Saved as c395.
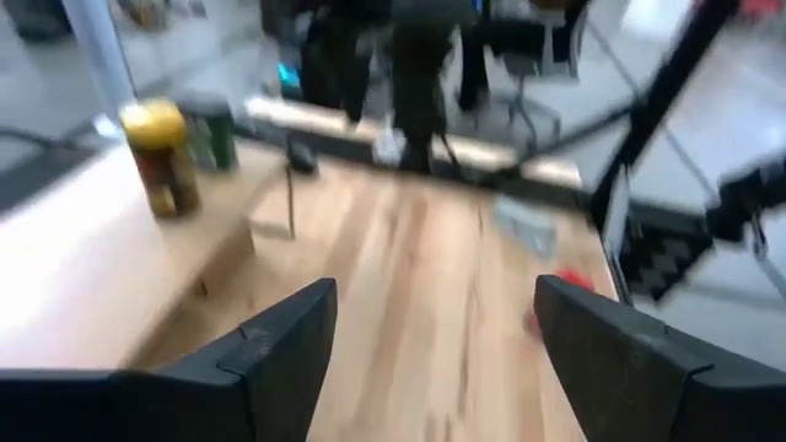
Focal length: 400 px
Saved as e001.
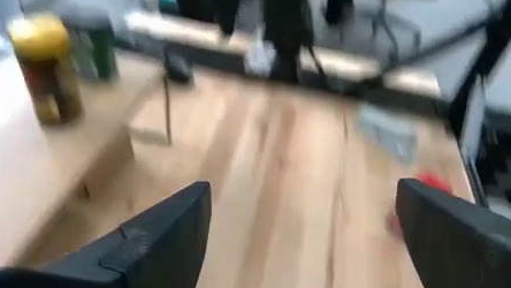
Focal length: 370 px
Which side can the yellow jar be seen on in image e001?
left
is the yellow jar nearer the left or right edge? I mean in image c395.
left
